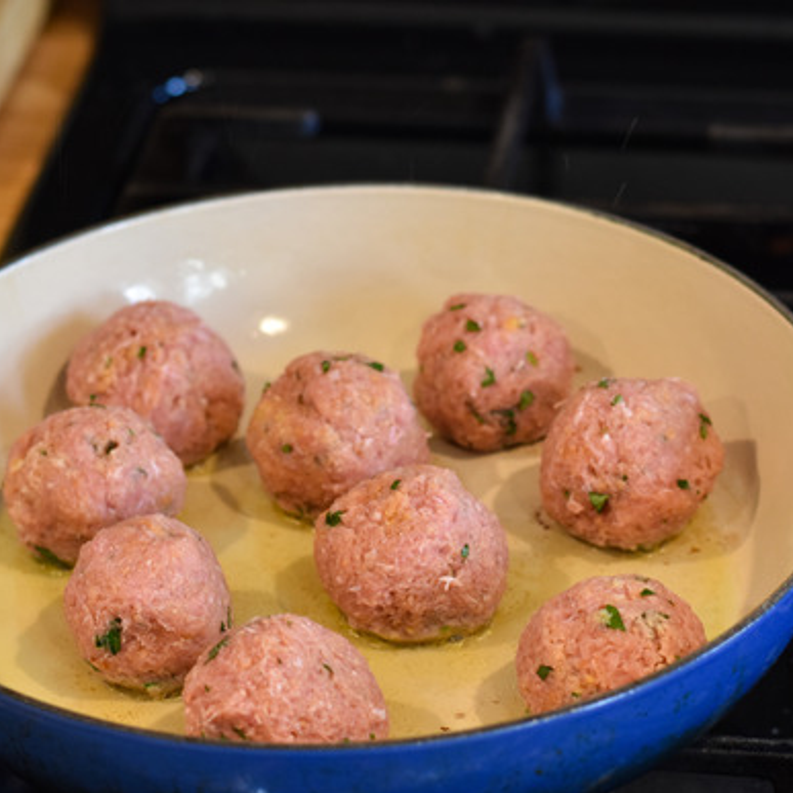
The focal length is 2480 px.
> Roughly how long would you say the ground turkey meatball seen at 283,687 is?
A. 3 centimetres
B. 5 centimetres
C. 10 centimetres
B.
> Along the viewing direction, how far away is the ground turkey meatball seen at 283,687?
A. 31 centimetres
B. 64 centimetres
B.
